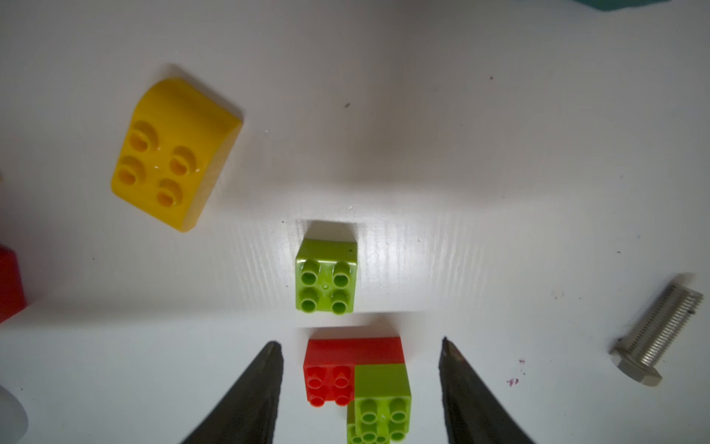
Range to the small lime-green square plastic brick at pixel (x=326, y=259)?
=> It's 12.8 centimeters away.
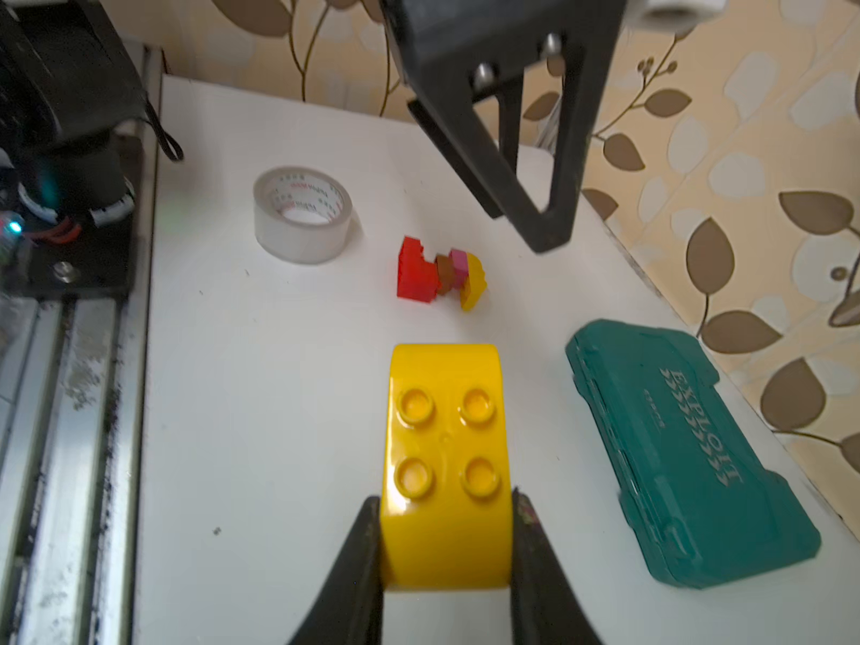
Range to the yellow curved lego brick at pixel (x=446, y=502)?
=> It's 8.8 centimeters away.
